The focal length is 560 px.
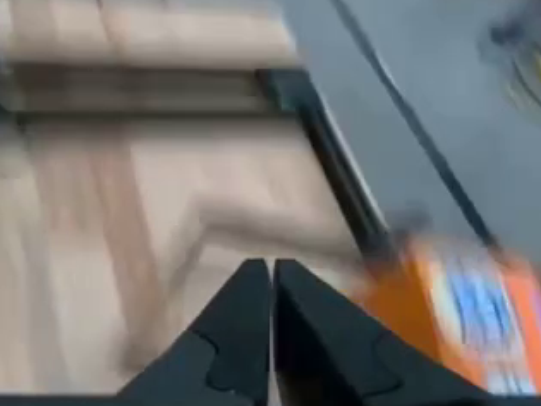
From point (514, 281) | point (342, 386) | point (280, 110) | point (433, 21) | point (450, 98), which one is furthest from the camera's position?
point (433, 21)

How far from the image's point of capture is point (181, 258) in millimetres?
428

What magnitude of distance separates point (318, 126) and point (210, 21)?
0.173 metres

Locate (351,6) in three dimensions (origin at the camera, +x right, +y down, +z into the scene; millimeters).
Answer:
(359, -892, 2535)

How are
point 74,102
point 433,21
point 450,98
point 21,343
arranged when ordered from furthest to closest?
point 433,21 → point 450,98 → point 74,102 → point 21,343

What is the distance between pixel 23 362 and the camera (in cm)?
33.8

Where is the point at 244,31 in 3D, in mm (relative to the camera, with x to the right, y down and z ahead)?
(-30, -191, 617)

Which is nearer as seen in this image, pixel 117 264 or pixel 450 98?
pixel 117 264

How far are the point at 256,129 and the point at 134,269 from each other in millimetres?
201

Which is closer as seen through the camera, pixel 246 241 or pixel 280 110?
pixel 246 241

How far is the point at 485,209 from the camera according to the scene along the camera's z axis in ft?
6.872

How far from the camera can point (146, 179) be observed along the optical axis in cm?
45.5

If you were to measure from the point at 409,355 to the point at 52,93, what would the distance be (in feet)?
1.442

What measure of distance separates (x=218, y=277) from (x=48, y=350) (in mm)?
139

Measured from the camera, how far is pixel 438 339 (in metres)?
0.137

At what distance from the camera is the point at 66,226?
15.76 inches

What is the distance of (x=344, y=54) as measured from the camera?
2.304 metres

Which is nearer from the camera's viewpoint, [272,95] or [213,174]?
[213,174]

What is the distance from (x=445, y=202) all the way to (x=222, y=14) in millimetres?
1575

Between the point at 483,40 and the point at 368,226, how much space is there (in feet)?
8.759

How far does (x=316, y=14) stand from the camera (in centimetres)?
238.9

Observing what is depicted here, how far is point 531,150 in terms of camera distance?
8.036 feet

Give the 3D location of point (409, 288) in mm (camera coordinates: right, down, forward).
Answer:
(36, 22, 149)
